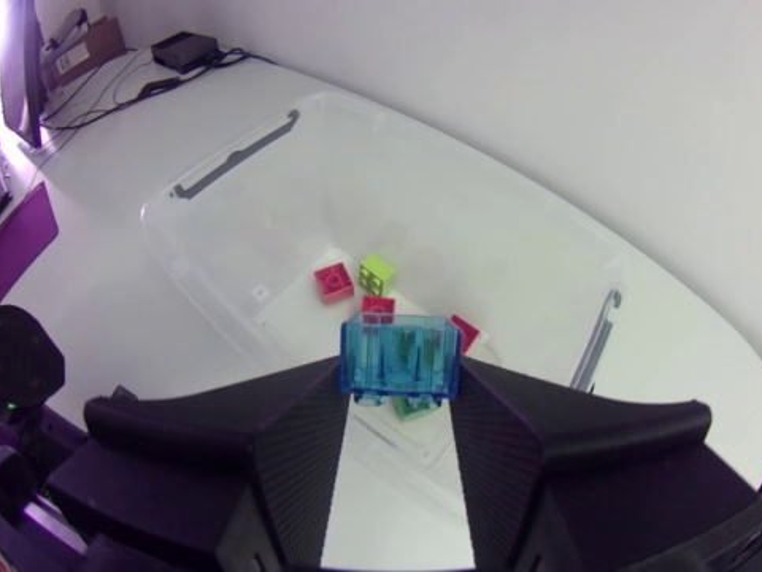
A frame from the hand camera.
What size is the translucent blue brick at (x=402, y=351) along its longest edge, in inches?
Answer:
approx. 1.2 inches
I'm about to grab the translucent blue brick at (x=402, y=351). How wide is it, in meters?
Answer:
approx. 0.022 meters
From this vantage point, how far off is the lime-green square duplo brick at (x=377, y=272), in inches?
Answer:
approx. 13.8 inches
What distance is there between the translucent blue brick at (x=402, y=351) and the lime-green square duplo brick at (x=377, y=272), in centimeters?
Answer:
approx. 25.9 centimeters
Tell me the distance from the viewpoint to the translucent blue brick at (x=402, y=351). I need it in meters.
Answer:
approx. 0.093 meters
